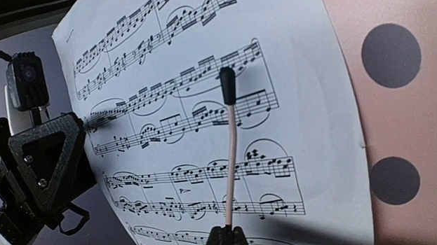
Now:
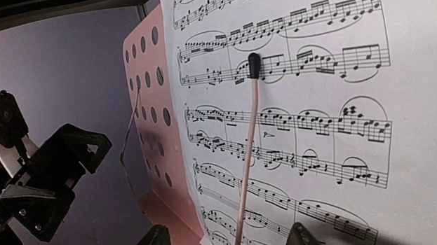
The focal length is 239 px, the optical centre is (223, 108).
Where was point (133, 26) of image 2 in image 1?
hidden
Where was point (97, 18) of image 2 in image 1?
hidden
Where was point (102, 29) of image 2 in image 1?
hidden
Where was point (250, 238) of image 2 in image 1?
out of view
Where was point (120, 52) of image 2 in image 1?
hidden
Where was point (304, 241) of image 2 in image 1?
on the gripper
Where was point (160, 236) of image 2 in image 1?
on the gripper
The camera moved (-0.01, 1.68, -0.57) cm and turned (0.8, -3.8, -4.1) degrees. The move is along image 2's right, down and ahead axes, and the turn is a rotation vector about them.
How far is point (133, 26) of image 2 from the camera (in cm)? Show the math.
Match in image 1: hidden, so can't triangulate
Estimated depth ≈ 86.4 cm
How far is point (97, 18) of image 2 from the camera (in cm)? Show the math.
Match in image 1: hidden, so can't triangulate
Estimated depth ≈ 75.4 cm
